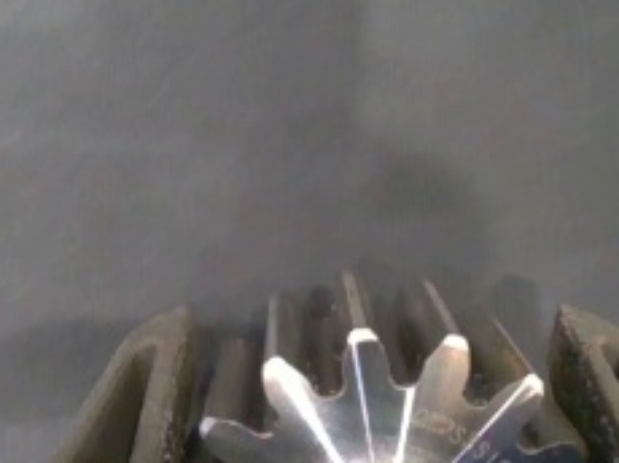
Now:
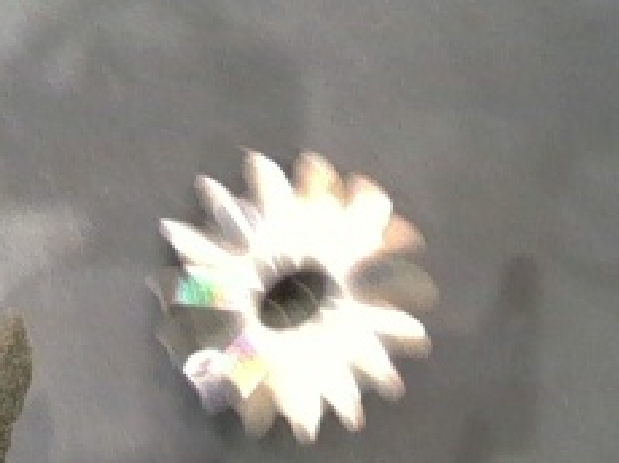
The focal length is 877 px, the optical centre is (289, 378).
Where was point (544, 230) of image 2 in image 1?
out of view
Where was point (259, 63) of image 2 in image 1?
[343, 198]
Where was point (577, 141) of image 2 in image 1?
out of view
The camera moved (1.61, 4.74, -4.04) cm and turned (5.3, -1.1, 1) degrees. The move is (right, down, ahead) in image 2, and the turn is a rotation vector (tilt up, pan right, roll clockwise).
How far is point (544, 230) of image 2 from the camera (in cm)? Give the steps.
In image 1: out of view, so can't triangulate
Depth: about 19.3 cm
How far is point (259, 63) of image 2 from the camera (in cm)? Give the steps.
In image 1: (343, 198)
Lens distortion: small
Without the rotation = (343, 198) rotated by (-5.3, 1.1, -1) degrees = (357, 280)
Parallax in y = 280 - 63 = 217 px
Pixels from centre = 280 - 378 = -98 px
Depth = (focal length * move down - pixels from centre * move ahead) / parallax = (877 * 4.74 - (-98) * (-4.04)) / 217 = (4156.98 - 395.92) / 217 = 3761.06 / 217 = 17.3 cm
